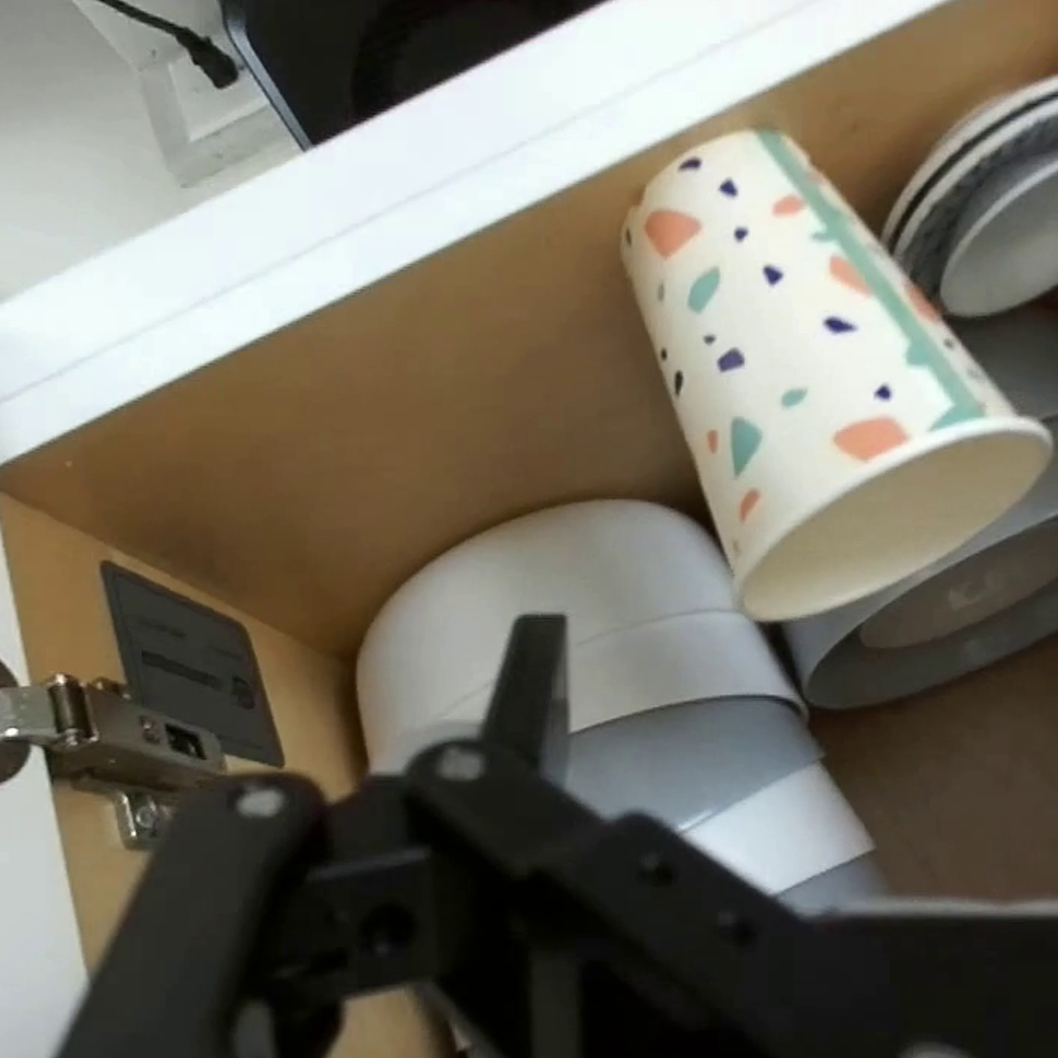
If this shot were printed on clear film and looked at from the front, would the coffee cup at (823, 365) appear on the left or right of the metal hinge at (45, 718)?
Right

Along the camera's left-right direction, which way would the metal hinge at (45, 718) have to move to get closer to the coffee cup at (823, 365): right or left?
Right

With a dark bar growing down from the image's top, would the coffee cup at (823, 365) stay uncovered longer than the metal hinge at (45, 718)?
No

